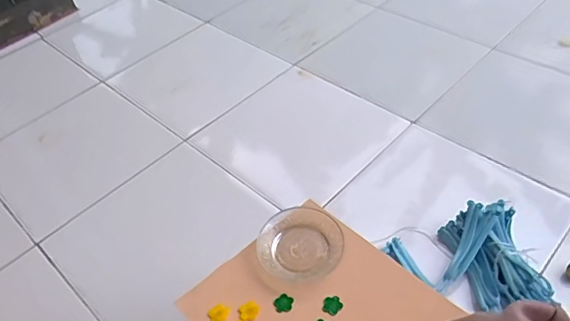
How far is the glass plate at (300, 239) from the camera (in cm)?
63.6
